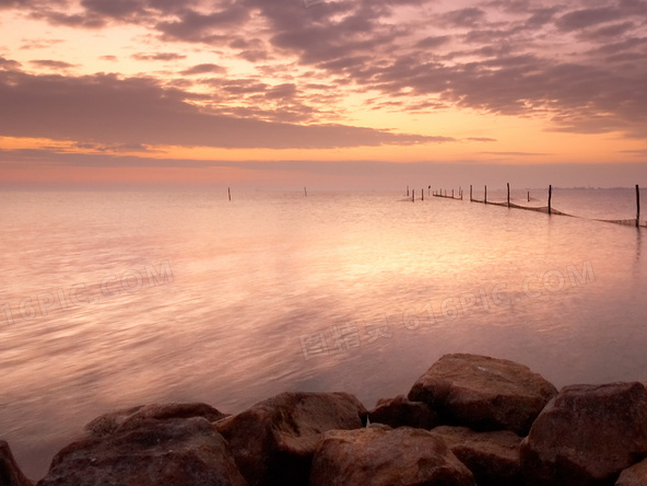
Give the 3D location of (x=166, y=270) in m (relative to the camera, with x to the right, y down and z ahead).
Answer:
(-6.98, 1.20, 29.77)

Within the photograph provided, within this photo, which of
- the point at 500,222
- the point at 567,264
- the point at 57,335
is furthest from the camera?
the point at 500,222

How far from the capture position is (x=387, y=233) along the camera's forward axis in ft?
155

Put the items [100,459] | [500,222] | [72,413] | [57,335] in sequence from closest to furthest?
[100,459] → [72,413] → [57,335] → [500,222]

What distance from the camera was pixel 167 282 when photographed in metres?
26.0

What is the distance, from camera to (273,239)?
45.0m

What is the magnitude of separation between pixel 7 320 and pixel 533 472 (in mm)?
17954

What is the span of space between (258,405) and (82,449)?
281 cm

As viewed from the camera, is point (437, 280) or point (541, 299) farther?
point (437, 280)

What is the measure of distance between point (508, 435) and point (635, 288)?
15.2 m

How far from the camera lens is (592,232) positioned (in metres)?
42.6

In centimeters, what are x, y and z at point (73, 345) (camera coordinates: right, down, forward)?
(-605, 248, 1671)

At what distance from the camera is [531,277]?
76.8 feet

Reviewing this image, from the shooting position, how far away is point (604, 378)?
1150 centimetres

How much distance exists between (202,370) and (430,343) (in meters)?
5.20

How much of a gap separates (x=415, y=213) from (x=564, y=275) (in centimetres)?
5303

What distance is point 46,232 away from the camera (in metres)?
56.3

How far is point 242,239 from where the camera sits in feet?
151

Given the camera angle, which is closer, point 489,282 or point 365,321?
point 365,321

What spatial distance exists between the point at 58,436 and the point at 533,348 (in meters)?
9.51

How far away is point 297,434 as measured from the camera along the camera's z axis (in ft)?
23.8

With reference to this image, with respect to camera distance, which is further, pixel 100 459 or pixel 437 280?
pixel 437 280

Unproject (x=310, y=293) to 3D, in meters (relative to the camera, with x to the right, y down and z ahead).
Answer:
(-0.31, 1.80, 22.30)
